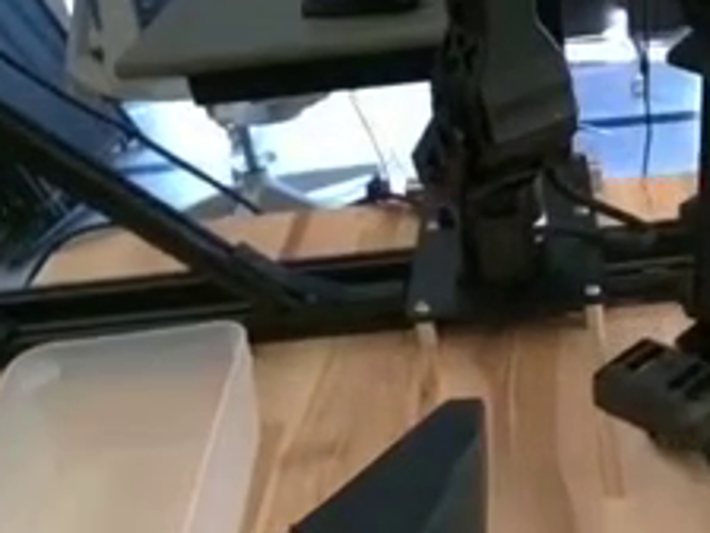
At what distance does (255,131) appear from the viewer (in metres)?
2.991

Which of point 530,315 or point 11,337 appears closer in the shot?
point 530,315

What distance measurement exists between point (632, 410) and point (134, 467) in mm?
300

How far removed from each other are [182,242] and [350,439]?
0.170 meters

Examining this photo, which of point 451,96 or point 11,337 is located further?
point 11,337

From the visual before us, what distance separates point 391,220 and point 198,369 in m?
0.241

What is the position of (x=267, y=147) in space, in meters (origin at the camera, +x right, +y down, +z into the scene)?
(-0.221, -0.325, 2.914)

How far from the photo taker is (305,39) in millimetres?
1041

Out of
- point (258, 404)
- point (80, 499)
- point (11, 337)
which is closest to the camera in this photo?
point (80, 499)

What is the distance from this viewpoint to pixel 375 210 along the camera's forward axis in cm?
80.8

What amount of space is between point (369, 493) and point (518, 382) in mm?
528

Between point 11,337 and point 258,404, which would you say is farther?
point 11,337

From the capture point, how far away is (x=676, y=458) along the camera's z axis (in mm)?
513

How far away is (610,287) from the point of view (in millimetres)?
642

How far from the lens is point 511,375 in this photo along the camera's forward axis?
1.977ft

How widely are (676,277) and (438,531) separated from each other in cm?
59.5

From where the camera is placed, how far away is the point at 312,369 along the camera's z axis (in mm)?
653

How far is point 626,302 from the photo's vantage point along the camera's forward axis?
64.2 cm

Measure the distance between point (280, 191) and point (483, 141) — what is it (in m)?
2.062

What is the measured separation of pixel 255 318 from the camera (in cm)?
69.1

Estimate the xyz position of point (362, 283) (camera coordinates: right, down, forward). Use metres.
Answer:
(0.008, 0.011, 0.690)

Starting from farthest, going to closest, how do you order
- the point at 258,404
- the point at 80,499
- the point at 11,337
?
1. the point at 11,337
2. the point at 258,404
3. the point at 80,499

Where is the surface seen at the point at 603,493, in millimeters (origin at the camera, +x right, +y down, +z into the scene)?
(125, 114, 503)
